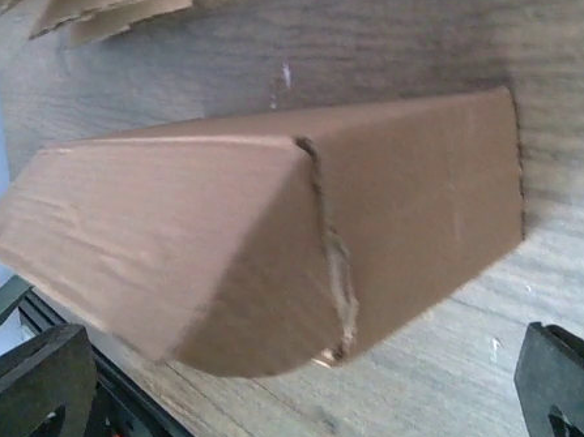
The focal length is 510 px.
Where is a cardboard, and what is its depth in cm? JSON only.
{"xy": [264, 243], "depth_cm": 9.6}
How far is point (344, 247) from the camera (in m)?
0.11
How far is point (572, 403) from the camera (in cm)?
7.6
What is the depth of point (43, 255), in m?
0.14
